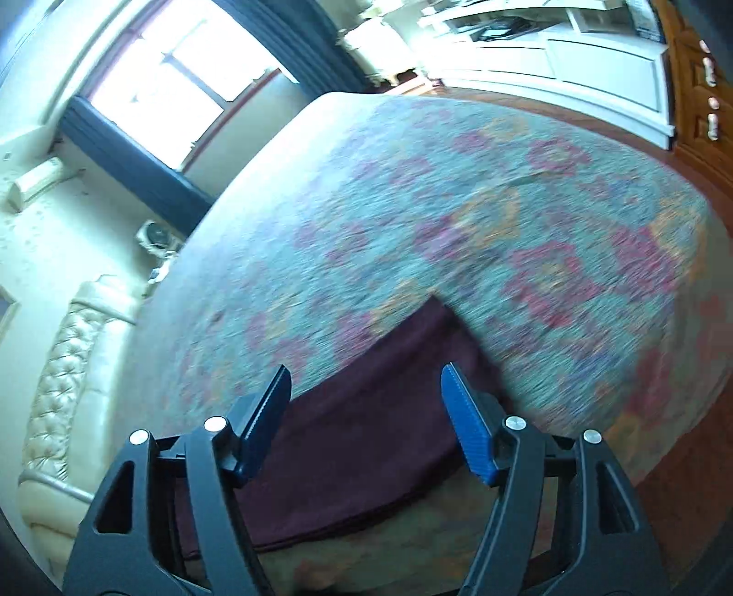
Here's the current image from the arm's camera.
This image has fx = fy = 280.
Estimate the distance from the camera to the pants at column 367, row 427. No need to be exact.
0.25 m.
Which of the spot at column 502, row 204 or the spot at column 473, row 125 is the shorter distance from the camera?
The spot at column 502, row 204.
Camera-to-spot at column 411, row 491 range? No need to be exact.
0.20 m.
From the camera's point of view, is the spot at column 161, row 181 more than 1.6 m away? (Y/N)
Y.
